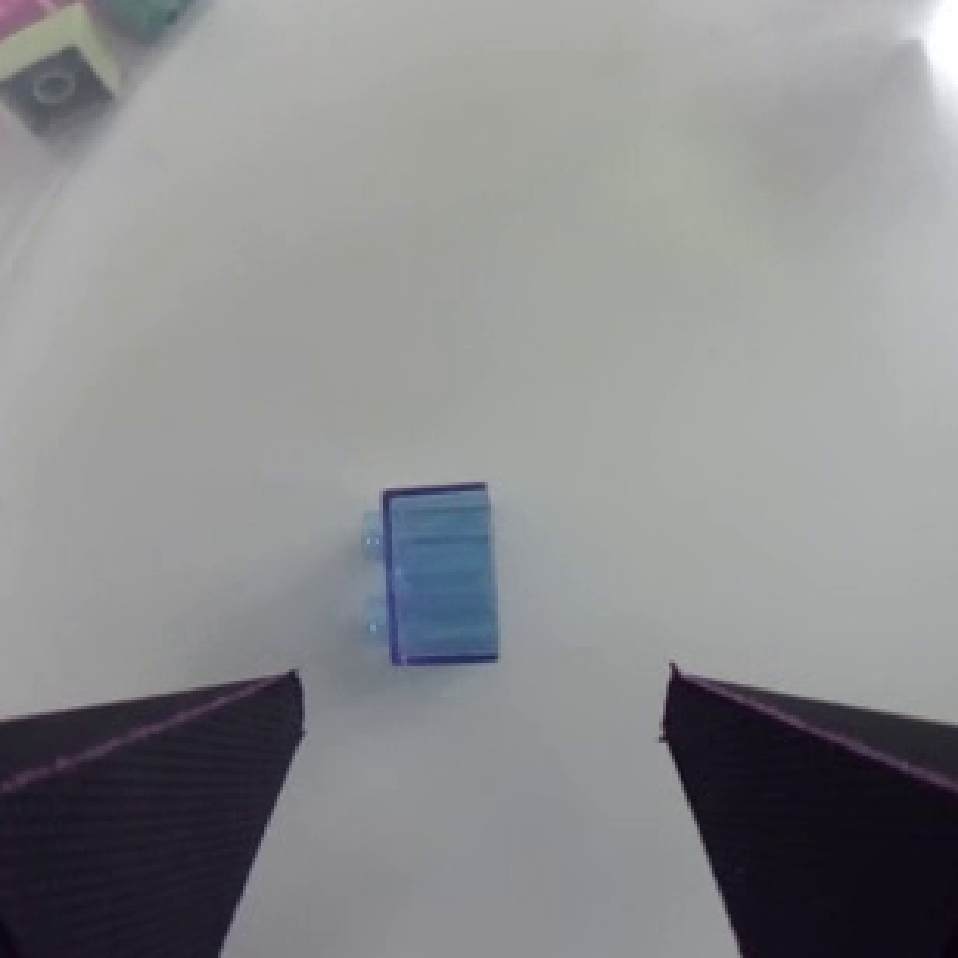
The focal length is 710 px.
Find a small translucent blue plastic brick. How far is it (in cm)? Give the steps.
Location: (430, 530)
Opposite edges: (424, 489), (435, 663)
Size in pixels = sqrt((435 - 424)^2 + (663 - 489)^2) = 174 px
Physical size: about 3.2 cm
Distance = focal length * physical size / size in pixels = 710 * 3.2 / 174 = 13.1 cm
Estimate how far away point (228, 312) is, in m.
0.16
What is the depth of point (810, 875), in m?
0.06
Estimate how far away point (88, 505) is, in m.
0.16
